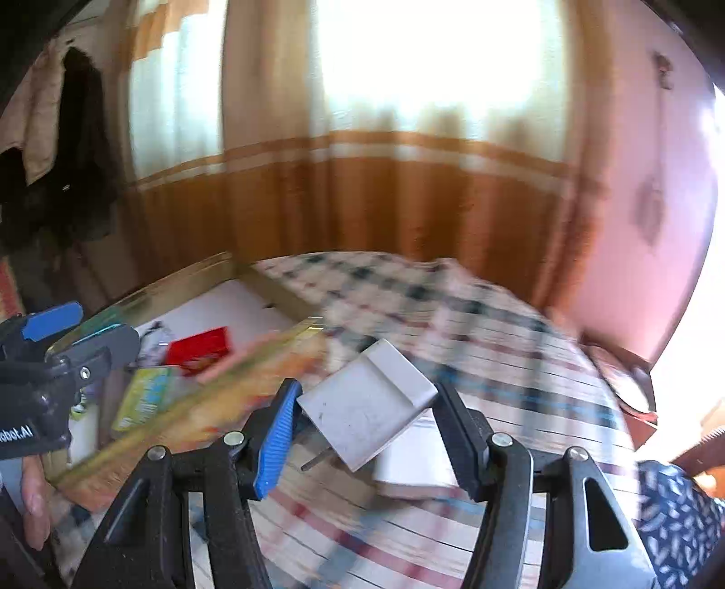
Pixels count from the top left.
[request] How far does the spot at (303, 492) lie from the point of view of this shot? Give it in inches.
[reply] That's 6.0 inches.
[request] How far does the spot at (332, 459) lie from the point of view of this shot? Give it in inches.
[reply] That's 6.8 inches.
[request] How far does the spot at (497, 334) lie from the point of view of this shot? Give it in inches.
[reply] That's 10.5 inches.
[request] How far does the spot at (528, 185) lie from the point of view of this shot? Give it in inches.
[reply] That's 17.8 inches.
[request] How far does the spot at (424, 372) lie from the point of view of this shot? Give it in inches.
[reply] That's 9.4 inches.
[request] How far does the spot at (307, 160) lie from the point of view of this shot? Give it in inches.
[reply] That's 24.4 inches.
